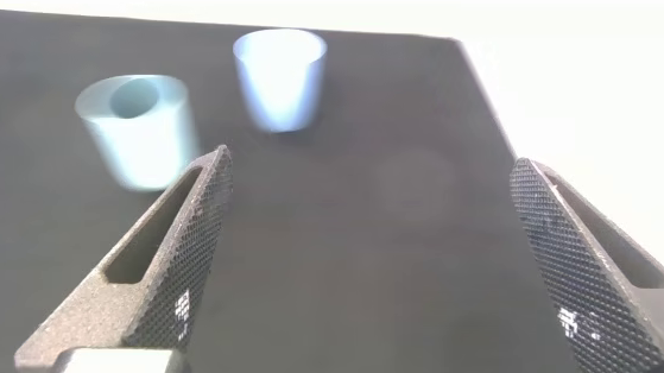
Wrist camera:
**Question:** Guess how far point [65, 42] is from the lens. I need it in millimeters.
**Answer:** It's roughly 592 mm from the lens.

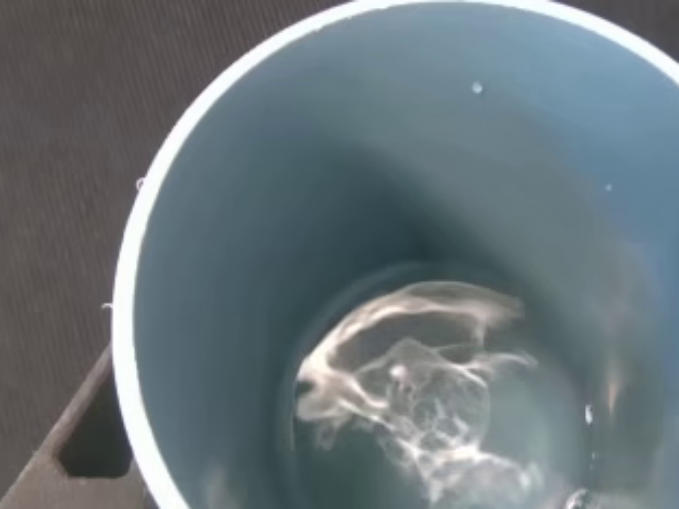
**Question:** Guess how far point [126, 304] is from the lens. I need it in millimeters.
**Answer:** It's roughly 85 mm from the lens.

